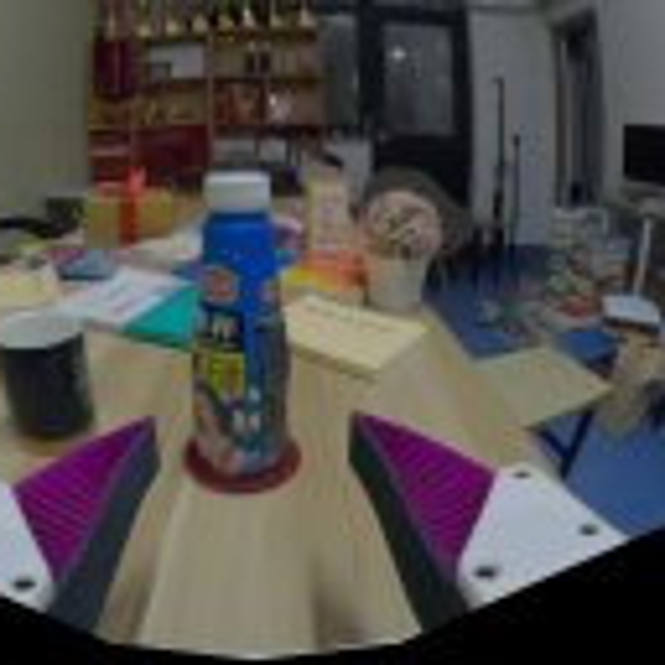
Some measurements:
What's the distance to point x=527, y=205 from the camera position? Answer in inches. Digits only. 146.3
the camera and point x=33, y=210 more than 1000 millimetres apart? Yep
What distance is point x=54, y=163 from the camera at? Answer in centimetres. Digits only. 247.1
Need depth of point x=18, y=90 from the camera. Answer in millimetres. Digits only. 1885
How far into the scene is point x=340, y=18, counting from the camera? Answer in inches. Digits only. 117.9
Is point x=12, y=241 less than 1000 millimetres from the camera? Nope
